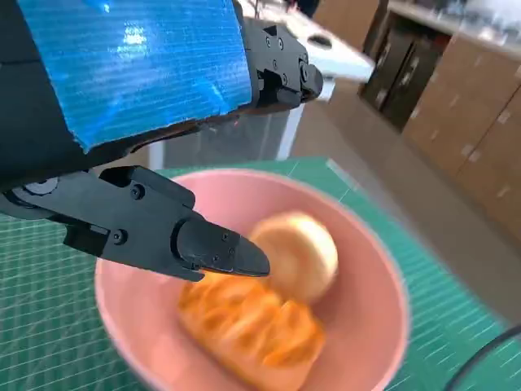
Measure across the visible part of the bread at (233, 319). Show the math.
Real span ≈ 9.3 cm
Edge pixels: (182, 291), (311, 364)
Apparent span = √((311 − 182)² + (364 − 291)²) = 148 px
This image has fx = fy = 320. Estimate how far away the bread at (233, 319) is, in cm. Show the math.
Distance from the camera = focal length × real span / apparent span = 320 × 9.3 / 148 = 20.1 cm
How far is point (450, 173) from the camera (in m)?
2.093
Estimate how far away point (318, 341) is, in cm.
18.7
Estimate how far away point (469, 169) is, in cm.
197.7
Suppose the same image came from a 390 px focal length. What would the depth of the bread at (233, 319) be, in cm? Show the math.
Distance from the camera = focal length × real span / apparent span = 390 × 9.3 / 148 = 24.5 cm
